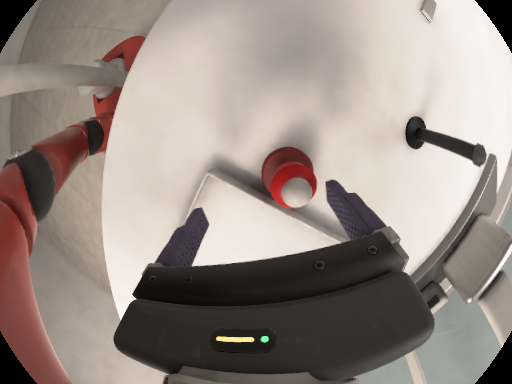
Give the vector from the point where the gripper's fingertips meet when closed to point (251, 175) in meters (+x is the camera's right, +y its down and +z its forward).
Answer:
(-0.012, -0.031, 0.063)

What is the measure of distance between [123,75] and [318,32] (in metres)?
0.50

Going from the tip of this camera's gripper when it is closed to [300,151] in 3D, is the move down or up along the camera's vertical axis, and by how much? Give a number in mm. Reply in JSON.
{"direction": "up", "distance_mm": 57}

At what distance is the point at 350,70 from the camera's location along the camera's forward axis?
155 millimetres

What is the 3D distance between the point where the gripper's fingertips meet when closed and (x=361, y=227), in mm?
87

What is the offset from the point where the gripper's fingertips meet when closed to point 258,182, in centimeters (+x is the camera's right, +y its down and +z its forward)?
(-0.4, -2.3, 6.7)

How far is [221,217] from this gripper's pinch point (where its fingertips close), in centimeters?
10.5

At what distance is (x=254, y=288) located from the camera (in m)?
0.05

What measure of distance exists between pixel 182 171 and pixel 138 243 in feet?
0.62

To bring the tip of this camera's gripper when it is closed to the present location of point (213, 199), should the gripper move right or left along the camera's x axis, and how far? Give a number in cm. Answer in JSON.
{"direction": "left", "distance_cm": 6.3}

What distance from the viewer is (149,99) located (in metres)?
0.17

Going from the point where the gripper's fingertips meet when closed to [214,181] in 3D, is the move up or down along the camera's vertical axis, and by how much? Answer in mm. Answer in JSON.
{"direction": "up", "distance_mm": 24}

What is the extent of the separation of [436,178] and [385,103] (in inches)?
8.05

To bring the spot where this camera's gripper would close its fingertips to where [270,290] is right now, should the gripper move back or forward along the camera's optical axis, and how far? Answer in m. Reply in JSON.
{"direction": "back", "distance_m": 0.102}

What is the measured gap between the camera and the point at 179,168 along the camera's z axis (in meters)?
0.21

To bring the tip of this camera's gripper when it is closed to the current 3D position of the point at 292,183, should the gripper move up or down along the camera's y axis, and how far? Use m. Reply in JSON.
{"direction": "up", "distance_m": 0.018}

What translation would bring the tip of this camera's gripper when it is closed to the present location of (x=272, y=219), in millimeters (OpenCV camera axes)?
(16, 27, 87)

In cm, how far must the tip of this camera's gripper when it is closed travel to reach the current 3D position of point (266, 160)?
6.6

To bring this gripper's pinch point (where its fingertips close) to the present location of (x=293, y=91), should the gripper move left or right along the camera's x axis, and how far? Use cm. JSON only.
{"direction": "right", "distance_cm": 3.5}

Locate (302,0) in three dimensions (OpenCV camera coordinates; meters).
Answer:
(0.056, -0.232, 0.115)
